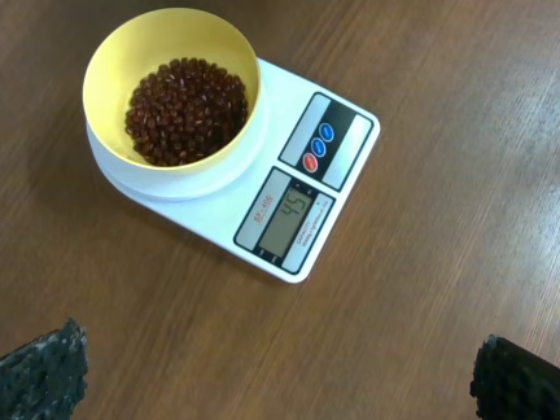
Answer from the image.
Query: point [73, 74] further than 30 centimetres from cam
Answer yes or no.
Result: yes
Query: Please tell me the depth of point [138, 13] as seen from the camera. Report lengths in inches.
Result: Looks like 15.6 inches.
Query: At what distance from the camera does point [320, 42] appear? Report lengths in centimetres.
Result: Somewhere near 38.1 centimetres.
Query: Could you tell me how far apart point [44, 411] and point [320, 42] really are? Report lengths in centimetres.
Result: I'd say 36.5 centimetres.
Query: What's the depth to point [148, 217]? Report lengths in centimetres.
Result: Roughly 34.8 centimetres from the viewpoint.
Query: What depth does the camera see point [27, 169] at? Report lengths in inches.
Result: Around 14.3 inches.
